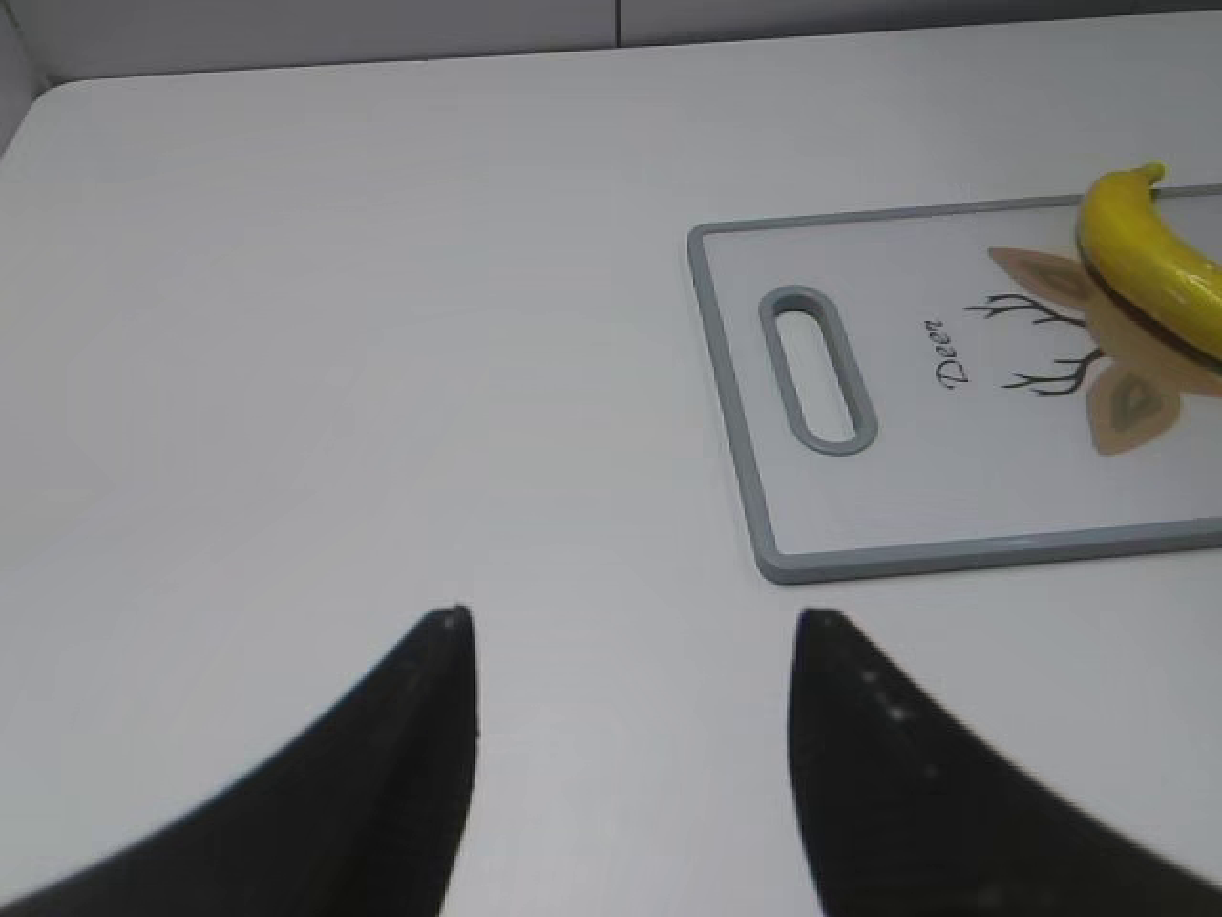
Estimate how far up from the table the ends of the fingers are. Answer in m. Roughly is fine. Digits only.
0.23
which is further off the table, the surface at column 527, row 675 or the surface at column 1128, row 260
surface at column 1128, row 260
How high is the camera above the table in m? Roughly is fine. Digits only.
0.34
